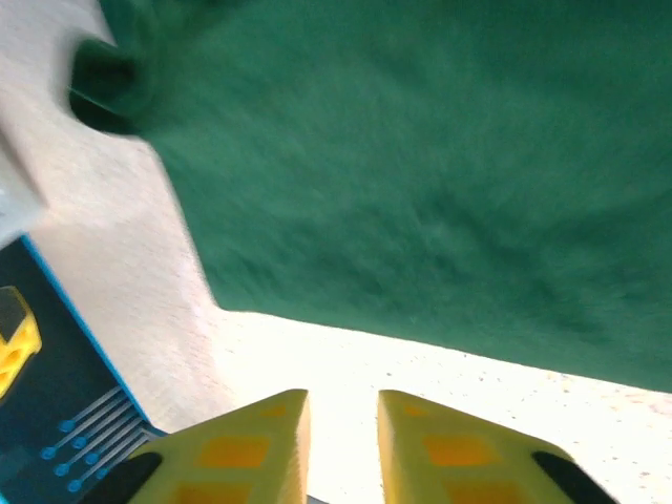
Quick one: depth of pixel x=153, y=71? 23.2 cm
How much is the distance from pixel x=181, y=444 to pixel x=635, y=102? 15.0 cm
How much is the distance from pixel x=153, y=71 to pixel x=4, y=276? 59.4 cm
camera to pixel x=635, y=102 distance pls 12.3 cm
